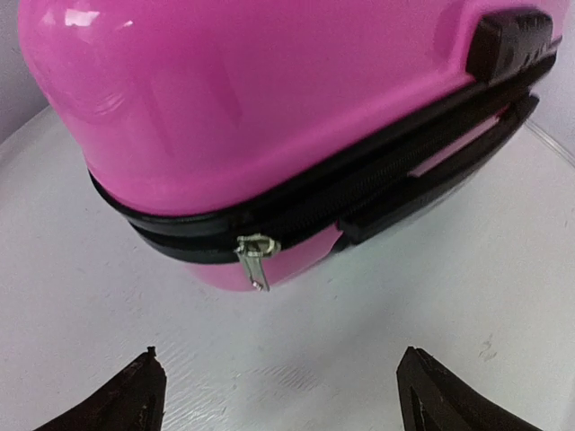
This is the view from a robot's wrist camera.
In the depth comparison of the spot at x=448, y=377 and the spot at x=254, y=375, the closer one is the spot at x=448, y=377.
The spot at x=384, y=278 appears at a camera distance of 21.9cm.
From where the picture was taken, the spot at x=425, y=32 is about 8.4cm away.
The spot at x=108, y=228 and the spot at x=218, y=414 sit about 19.2cm from each other.
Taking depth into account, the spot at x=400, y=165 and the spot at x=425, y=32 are 5.1cm apart.
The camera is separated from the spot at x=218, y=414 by 17.8cm.
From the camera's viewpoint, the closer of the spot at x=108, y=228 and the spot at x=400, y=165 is the spot at x=400, y=165.
